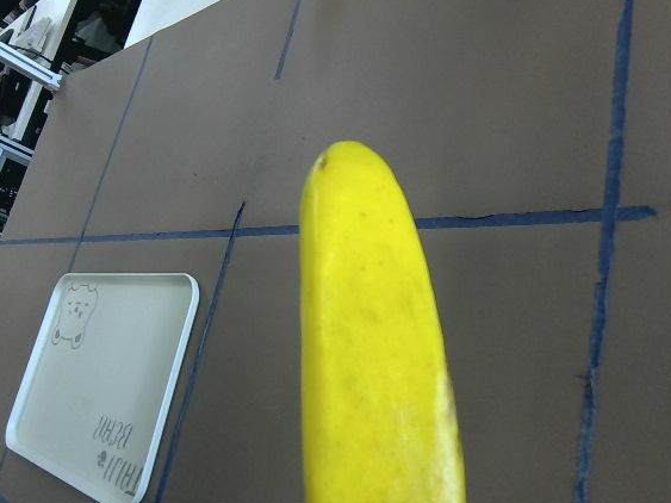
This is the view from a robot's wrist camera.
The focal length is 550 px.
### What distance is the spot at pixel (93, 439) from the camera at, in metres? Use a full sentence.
The spot at pixel (93, 439) appears at a camera distance of 0.67 m.

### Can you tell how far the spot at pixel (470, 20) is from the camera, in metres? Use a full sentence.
The picture puts the spot at pixel (470, 20) at a depth of 0.52 m.

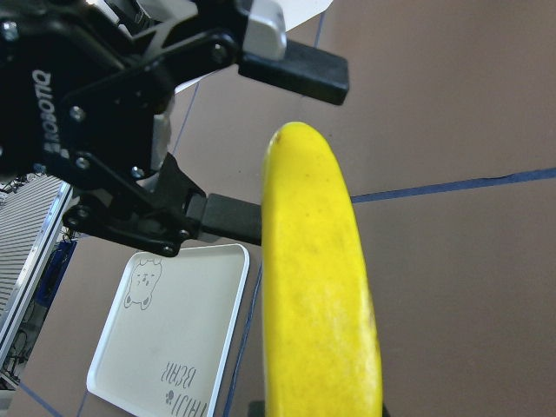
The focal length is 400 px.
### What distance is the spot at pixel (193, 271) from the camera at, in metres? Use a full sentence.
The spot at pixel (193, 271) appears at a camera distance of 0.67 m.

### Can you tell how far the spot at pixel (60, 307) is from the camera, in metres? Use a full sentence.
The picture puts the spot at pixel (60, 307) at a depth of 1.03 m.

